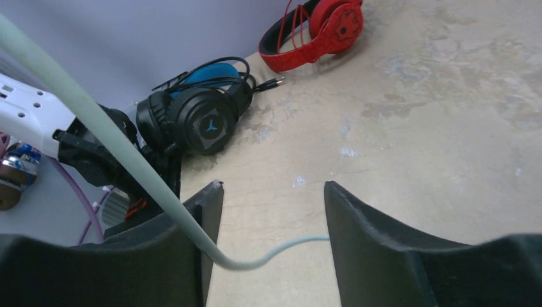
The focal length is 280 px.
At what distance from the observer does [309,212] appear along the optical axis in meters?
0.314

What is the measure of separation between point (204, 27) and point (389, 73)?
0.382 metres

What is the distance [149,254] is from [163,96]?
0.392m

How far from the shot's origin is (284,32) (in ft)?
1.711

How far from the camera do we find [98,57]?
56.8cm

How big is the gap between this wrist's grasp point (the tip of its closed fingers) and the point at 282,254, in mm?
174

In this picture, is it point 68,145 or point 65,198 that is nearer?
point 68,145

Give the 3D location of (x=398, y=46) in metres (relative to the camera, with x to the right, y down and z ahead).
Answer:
(0.180, -0.164, 0.405)

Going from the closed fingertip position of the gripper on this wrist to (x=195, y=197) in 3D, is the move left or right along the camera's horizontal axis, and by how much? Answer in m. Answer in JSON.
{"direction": "left", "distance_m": 0.032}

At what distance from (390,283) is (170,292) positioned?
0.057 metres

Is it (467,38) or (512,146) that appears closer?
(512,146)

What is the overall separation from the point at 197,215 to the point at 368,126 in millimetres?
291

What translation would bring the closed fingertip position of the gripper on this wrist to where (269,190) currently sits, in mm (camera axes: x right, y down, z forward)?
(-7, 26, 204)

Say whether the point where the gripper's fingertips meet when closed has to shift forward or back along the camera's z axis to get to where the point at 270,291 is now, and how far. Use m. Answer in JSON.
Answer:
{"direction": "forward", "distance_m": 0.132}

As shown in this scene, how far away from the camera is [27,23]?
50.0cm

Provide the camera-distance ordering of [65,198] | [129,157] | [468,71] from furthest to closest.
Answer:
1. [65,198]
2. [468,71]
3. [129,157]

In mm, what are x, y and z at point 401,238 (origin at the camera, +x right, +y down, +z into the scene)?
(34, 21, 74)

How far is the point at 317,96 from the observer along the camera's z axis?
415mm

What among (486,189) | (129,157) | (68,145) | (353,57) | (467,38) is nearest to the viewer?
(129,157)

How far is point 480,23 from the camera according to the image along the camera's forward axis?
1.201 ft

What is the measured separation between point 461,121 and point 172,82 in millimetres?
573

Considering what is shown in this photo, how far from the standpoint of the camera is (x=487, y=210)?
242mm

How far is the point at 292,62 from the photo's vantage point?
17.07 inches

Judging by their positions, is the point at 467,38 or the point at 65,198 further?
the point at 65,198

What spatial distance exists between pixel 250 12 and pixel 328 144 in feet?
1.175

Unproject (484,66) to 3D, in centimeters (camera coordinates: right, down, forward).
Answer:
(24.9, -10.9, 32.7)

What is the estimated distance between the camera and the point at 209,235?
114mm
